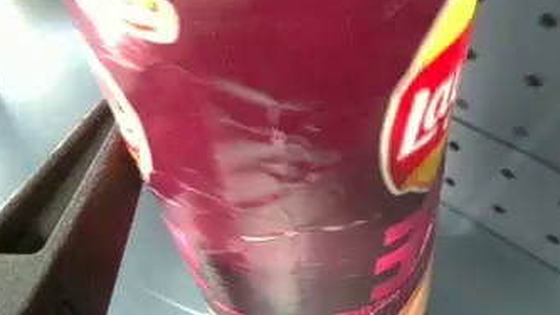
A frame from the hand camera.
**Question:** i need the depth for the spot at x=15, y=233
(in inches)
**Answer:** Around 3.4 in

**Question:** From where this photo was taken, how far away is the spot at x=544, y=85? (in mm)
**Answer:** Around 187 mm

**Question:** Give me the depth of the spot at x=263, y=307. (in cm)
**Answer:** Around 11.0 cm

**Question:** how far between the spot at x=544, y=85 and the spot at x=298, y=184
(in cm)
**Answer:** Around 14.3 cm

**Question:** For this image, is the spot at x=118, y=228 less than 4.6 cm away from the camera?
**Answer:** No

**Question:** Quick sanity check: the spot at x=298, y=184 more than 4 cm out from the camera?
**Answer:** Yes

